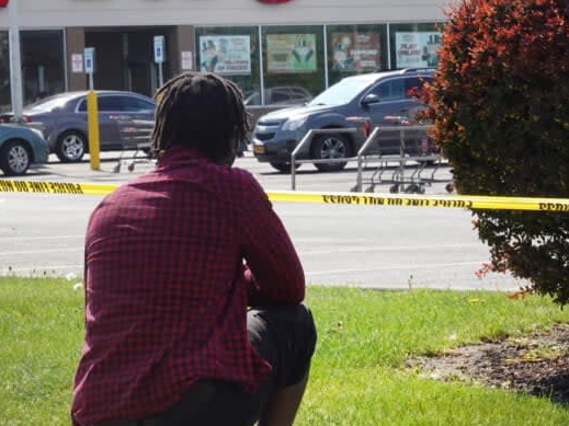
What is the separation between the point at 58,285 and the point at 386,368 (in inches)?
157

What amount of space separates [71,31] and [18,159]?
589 inches

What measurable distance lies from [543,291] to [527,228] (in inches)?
12.7

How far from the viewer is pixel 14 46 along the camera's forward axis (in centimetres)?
3907

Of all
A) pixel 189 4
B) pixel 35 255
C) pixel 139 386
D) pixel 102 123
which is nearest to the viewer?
pixel 139 386

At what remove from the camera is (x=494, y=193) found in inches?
297

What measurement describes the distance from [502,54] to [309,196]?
3.61 ft

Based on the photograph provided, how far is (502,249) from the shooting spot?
25.2ft

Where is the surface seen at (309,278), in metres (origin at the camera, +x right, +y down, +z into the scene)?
(0.19, 0.50, 12.51)

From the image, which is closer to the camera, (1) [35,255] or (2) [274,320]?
(2) [274,320]

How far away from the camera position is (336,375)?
7724mm

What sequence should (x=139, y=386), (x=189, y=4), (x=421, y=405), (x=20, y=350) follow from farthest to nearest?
(x=189, y=4)
(x=20, y=350)
(x=421, y=405)
(x=139, y=386)

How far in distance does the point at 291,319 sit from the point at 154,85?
4227 centimetres

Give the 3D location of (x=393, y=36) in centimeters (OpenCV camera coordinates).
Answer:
(319, -520, 4840)

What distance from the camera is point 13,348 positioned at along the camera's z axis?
338 inches

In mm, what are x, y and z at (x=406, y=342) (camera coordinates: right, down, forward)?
(626, 666, 8454)

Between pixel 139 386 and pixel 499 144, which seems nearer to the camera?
pixel 139 386

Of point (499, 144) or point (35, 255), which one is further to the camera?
point (35, 255)

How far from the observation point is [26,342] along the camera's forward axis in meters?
8.74

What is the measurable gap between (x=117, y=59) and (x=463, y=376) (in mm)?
41078

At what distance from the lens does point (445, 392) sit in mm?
7201

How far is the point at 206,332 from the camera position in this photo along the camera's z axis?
506 cm

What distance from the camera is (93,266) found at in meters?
5.18
